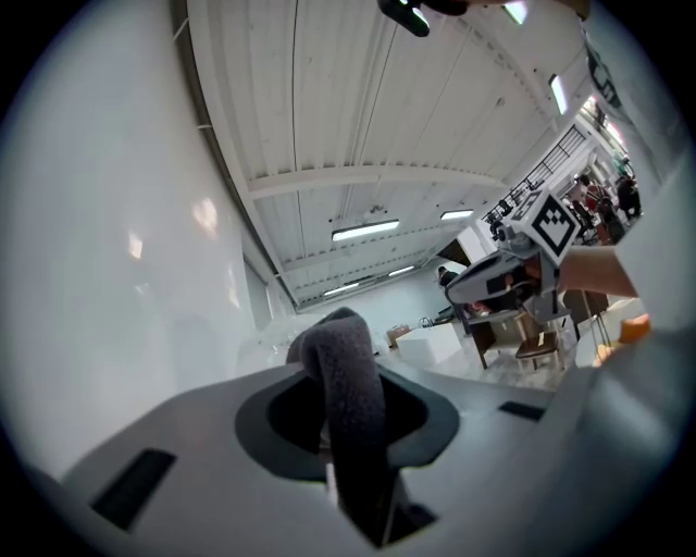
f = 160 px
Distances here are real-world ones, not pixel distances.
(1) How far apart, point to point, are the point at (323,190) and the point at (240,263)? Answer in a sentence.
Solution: The actual distance between the point at (323,190) and the point at (240,263) is close to 124 cm.
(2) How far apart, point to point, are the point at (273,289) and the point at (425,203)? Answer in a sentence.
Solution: The actual distance between the point at (273,289) and the point at (425,203) is close to 327 cm.
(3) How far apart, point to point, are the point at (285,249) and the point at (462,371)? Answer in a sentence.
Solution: The actual distance between the point at (285,249) and the point at (462,371) is close to 333 cm.
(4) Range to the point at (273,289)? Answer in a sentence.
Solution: The point at (273,289) appears at a camera distance of 277 cm.
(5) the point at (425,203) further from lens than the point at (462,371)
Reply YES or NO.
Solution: YES
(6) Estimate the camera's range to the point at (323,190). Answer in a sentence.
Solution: Measured from the camera, the point at (323,190) is 180 cm away.
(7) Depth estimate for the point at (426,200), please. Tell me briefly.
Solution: The depth of the point at (426,200) is 273 cm.
